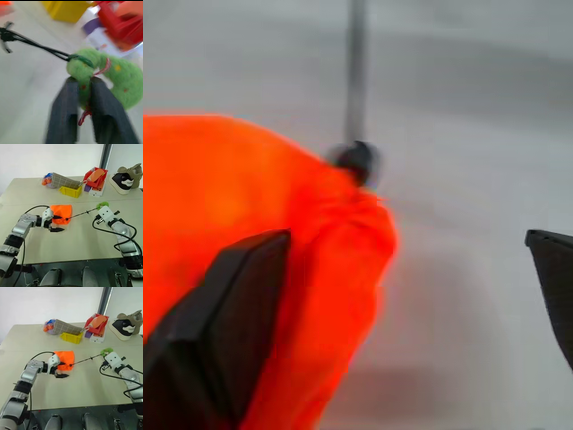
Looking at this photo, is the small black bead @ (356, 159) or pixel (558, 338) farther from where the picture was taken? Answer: small black bead @ (356, 159)
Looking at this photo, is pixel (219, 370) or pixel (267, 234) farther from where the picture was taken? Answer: pixel (267, 234)
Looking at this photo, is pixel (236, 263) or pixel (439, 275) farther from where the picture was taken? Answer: pixel (439, 275)
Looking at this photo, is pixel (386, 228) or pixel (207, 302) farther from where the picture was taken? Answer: pixel (386, 228)
